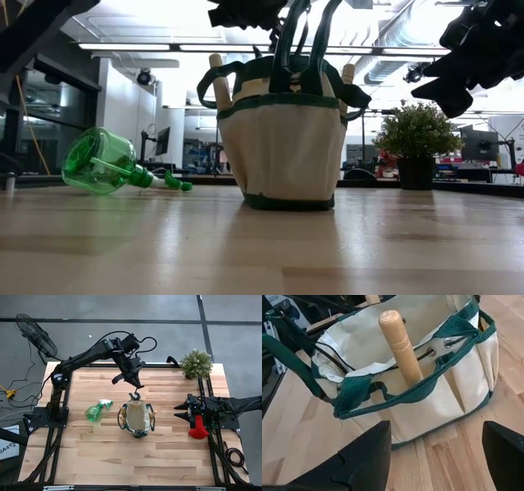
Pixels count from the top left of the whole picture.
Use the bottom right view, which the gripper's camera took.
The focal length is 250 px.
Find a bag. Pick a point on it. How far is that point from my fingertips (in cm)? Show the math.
Where the fingertips would meet: at (442, 429), depth ≈ 10.9 cm
Bag: at (421, 378), depth ≈ 22.3 cm
Forward = object depth - fingertip depth = 22.3 - 10.9 = 11.4 cm
Right of the fingertips ≈ -0.8 cm
Down from the fingertips ≈ -2.6 cm
Distance = √(forward² + right² + down²) = √(11.4² + (-0.8)² + (-2.6)²) = 11.7 cm
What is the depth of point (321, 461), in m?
0.357
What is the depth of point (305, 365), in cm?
26.1
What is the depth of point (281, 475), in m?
0.363
